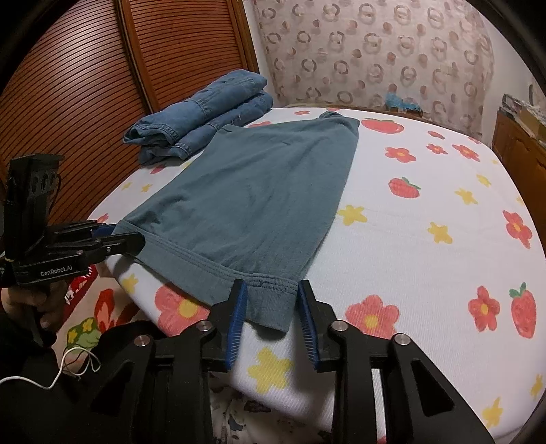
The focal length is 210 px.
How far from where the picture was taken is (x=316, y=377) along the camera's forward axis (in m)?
0.102

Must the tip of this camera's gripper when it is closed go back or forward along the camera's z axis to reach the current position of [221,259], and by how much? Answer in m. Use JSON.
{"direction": "forward", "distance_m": 0.029}

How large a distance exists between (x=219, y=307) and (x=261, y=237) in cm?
7.8

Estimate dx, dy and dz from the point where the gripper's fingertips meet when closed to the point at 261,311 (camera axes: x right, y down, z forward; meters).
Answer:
(-0.008, 0.014, 0.001)

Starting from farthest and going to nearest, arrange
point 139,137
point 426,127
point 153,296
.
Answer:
1. point 139,137
2. point 426,127
3. point 153,296

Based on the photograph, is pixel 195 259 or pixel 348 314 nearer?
pixel 348 314

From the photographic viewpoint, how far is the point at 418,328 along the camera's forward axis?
0.307ft

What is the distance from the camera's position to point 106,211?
280mm

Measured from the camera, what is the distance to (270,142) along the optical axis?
278mm

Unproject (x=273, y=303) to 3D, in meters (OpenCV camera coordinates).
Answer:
(0.001, 0.045, 0.130)

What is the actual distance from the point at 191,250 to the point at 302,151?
16.5cm

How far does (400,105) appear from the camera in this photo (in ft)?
4.267

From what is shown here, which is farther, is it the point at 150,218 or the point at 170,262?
the point at 150,218

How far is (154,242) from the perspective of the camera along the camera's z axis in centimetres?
18.6

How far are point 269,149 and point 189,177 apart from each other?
4.30 inches

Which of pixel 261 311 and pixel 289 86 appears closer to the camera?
pixel 261 311

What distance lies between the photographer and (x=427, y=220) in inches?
5.65

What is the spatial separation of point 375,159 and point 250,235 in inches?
6.67

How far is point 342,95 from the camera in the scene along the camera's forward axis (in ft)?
5.391

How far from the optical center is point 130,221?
0.196 metres

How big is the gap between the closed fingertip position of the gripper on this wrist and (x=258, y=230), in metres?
0.058

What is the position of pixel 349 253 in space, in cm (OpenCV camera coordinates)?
(5.4, 1.5, 14.1)

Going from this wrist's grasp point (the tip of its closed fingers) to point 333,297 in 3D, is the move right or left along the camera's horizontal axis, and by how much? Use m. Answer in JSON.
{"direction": "right", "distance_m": 0.036}

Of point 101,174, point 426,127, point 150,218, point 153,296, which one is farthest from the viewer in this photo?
point 101,174

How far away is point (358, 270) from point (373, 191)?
0.294 ft

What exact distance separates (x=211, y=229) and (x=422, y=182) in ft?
0.711

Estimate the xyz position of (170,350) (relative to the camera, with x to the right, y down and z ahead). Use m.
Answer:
(-0.039, 0.046, 0.065)
